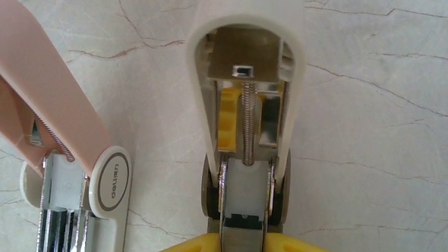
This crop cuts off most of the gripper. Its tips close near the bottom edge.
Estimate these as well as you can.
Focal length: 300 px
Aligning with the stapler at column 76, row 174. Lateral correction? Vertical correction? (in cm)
left 5.6 centimetres, up 1.7 centimetres
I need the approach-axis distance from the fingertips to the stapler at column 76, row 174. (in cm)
1.7 centimetres
